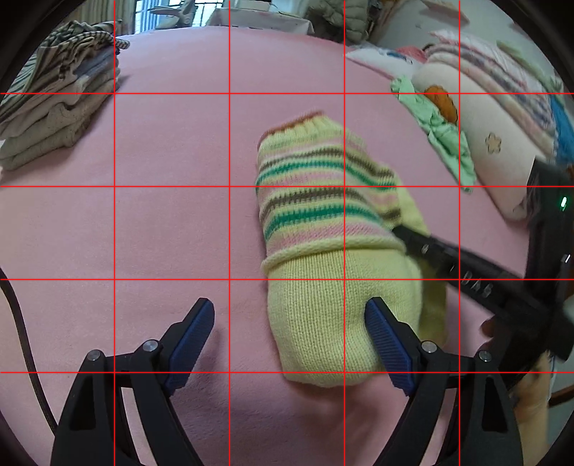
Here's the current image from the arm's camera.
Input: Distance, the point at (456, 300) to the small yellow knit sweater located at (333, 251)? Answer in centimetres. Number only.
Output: 22.0
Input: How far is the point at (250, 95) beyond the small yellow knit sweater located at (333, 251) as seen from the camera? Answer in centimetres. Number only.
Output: 18.6
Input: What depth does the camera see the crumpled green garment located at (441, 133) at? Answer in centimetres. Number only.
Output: 45.5
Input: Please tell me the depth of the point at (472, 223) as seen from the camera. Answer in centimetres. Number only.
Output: 32.8
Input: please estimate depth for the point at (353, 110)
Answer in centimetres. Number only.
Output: 38.0
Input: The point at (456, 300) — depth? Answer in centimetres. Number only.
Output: 21.1
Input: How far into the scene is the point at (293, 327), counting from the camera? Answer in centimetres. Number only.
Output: 10.9
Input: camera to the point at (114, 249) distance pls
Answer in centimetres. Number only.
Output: 14.0
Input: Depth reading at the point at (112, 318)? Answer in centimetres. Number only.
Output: 11.5
